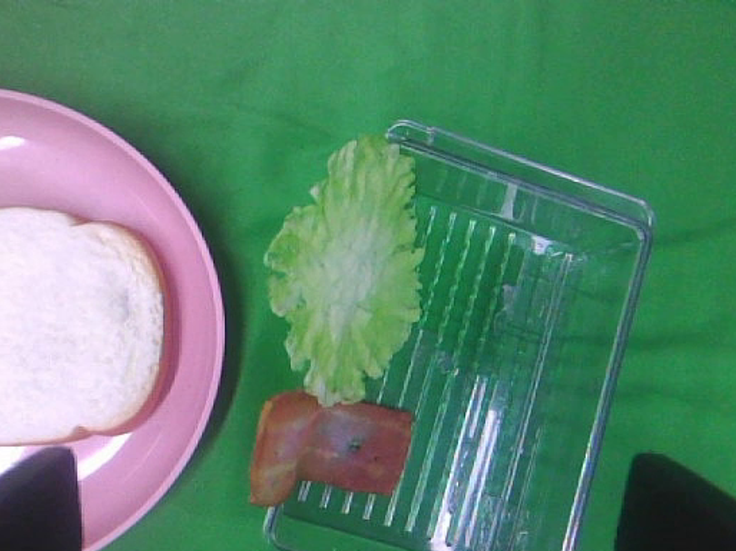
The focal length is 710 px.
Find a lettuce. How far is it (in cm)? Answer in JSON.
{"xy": [342, 258], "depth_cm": 29.3}
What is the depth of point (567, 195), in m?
0.333
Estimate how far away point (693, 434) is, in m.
0.378
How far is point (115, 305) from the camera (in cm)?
30.9
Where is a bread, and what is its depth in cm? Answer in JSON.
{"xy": [30, 308], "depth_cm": 30.2}
